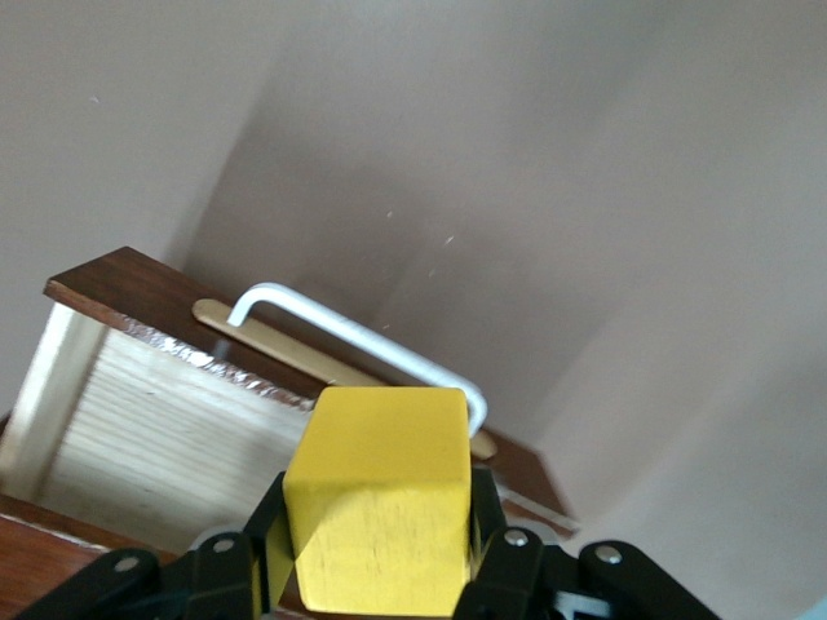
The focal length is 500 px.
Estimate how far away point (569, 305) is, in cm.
45.0
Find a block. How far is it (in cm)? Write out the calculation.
Position in the image: (381, 504)
Edges: (284, 502), (469, 502)
Apparent size = 469 - 284 = 185 px
True size: about 4.8 cm
Depth = focal length * true size / apparent size = 500 * 4.8 / 185 = 13.0 cm
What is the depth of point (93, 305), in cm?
22.3
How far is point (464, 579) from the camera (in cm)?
13.3
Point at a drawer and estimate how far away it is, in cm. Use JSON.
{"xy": [168, 439], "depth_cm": 32.4}
